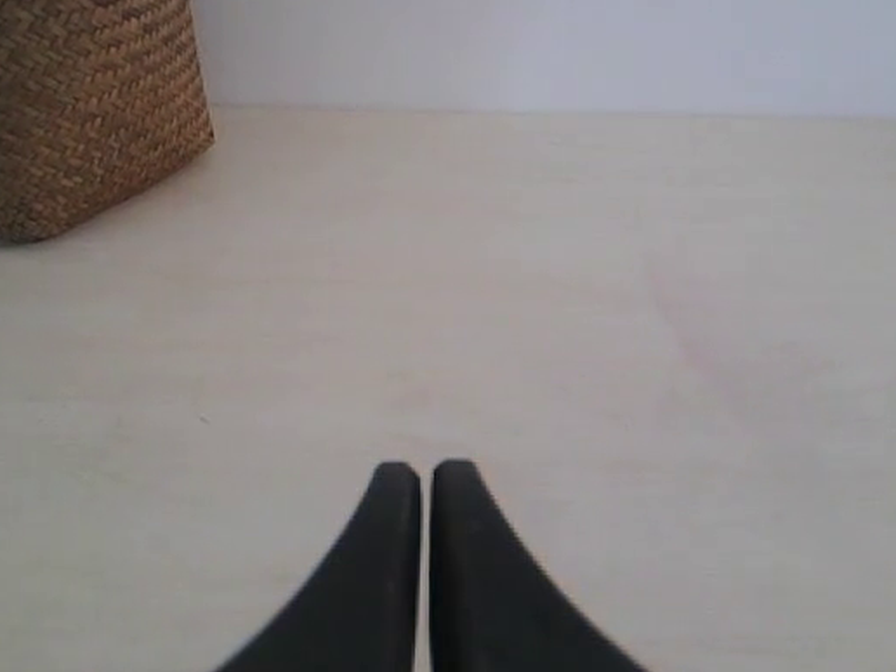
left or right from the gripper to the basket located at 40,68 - Left
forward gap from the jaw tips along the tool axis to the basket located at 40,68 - 14.1 inches
